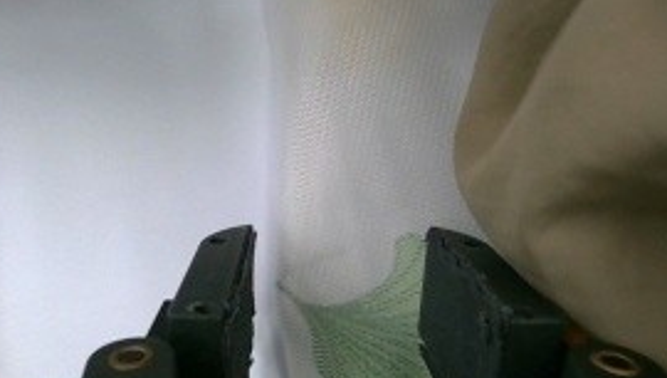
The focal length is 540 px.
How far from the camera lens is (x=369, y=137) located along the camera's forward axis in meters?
0.111

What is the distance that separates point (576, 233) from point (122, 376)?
0.062m

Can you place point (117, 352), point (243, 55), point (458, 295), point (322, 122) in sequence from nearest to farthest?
point (117, 352), point (458, 295), point (322, 122), point (243, 55)

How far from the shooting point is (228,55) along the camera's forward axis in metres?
0.134

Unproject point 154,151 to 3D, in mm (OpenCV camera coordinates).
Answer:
(-43, -9, 127)

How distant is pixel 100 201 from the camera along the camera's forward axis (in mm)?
123

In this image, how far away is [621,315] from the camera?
7.2cm

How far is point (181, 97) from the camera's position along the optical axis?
0.430 ft

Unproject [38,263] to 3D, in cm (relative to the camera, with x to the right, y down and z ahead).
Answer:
(-7.0, 1.7, 12.0)

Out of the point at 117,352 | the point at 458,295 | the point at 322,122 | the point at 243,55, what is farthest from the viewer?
the point at 243,55

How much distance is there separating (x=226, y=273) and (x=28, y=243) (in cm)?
7.0

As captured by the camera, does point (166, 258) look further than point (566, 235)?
Yes

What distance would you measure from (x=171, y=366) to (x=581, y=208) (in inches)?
2.26

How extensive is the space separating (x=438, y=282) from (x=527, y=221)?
0.021 m

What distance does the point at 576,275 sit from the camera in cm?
7.4

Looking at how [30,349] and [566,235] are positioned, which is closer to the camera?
[566,235]

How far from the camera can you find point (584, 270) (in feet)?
0.243

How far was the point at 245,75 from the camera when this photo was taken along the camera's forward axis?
0.130m

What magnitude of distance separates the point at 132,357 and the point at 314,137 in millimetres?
60

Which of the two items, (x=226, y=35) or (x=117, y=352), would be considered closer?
(x=117, y=352)

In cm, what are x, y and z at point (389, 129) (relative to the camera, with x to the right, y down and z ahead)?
(1.1, -1.2, 11.1)

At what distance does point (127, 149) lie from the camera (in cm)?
12.7

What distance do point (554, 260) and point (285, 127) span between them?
5.9cm
